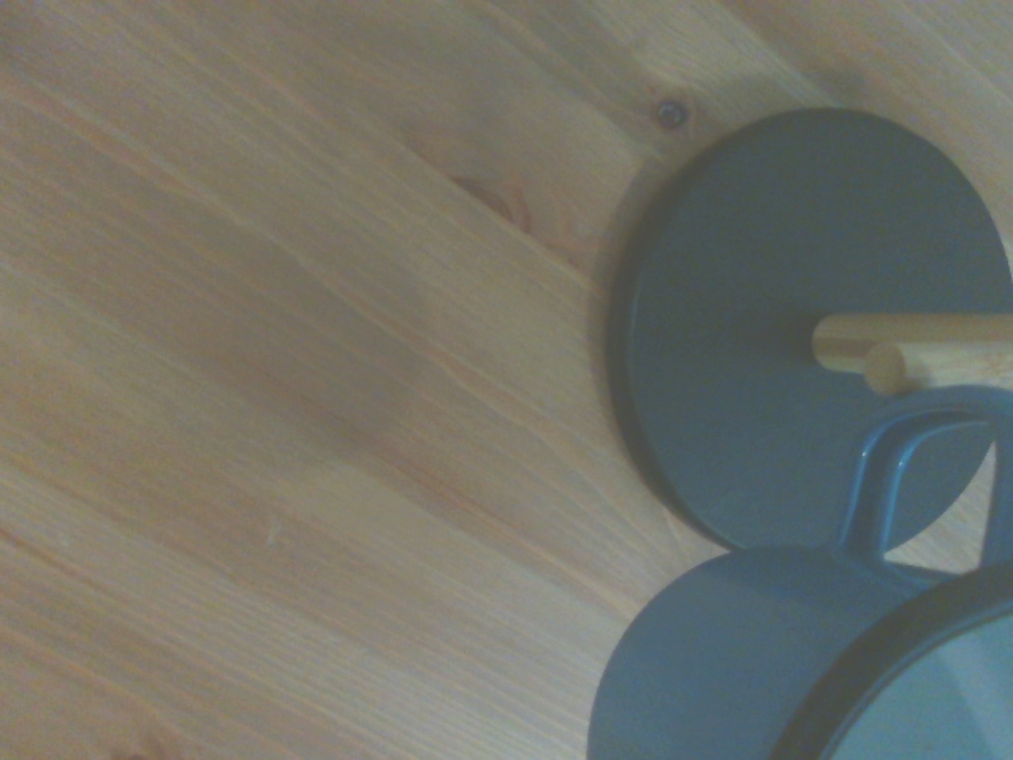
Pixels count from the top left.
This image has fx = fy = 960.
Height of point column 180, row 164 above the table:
0.000 m.
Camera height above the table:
0.300 m.
